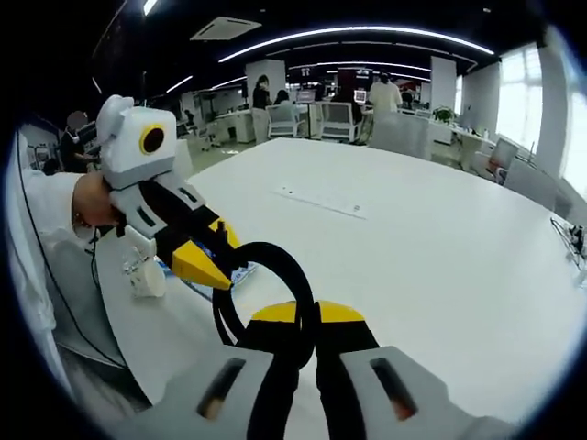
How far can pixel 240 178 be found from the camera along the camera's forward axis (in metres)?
0.685

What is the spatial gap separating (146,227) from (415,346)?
0.342 meters

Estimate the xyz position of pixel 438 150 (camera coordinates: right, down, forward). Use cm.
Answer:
(331.3, -155.6, 371.7)

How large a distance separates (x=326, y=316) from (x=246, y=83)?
6.549 metres

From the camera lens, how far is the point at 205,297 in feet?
0.933

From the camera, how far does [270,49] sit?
12.959 feet

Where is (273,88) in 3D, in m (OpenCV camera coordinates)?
(-0.880, -3.746, 4.851)

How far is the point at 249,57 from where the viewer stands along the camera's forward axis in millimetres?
4216

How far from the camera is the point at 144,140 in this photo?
0.112 meters

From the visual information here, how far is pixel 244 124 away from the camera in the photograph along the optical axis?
3.922m

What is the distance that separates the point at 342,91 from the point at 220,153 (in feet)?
8.969

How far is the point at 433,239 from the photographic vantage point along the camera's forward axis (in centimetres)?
36.6

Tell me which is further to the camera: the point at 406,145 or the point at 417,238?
the point at 406,145

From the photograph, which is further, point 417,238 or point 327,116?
point 327,116

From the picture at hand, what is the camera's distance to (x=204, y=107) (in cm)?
469.8

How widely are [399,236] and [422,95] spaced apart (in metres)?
5.989

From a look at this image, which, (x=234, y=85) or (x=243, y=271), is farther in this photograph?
(x=234, y=85)

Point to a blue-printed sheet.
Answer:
(240, 274)
